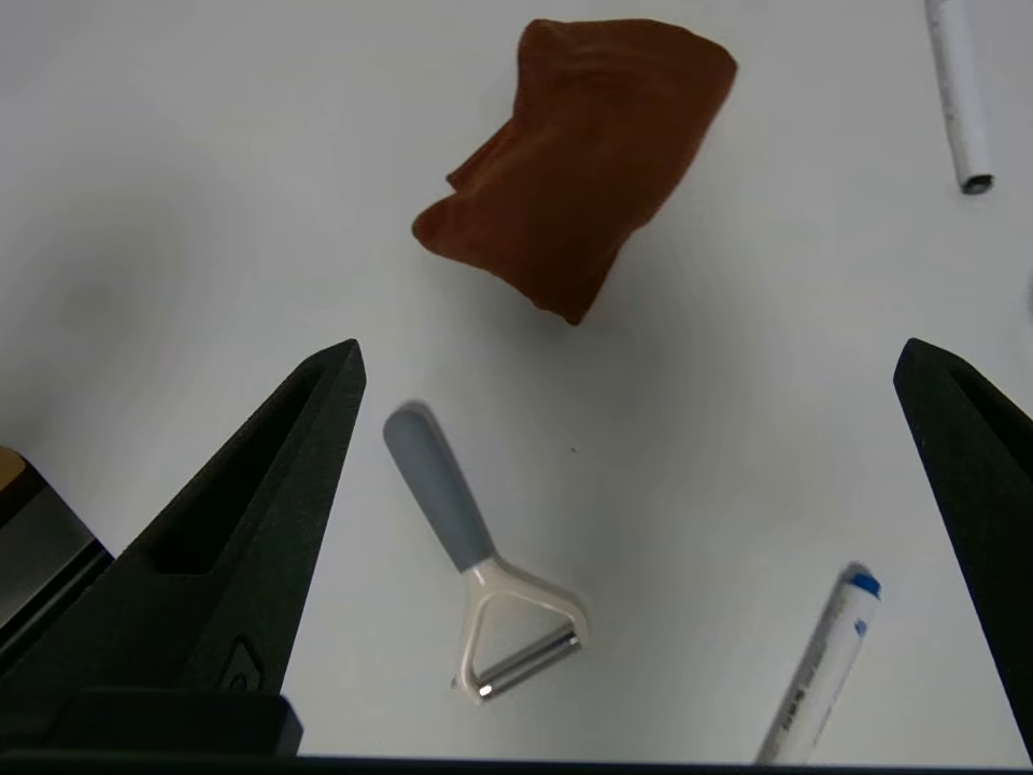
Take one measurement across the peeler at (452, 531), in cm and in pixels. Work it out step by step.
Actual size ≈ 14.2 cm
Endpoints: (388, 419), (534, 673)
Size in the image = √((534 - 388)² + (673 - 419)²) = 293 px
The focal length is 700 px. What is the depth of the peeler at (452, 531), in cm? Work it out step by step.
Distance = focal length × actual size / size in the image = 700 × 14.2 / 293 = 33.9 cm
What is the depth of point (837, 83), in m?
0.407
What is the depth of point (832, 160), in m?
0.394
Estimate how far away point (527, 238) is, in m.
0.342
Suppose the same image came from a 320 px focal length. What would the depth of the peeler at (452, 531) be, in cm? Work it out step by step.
Distance = focal length × actual size / size in the image = 320 × 14.2 / 293 = 15.5 cm
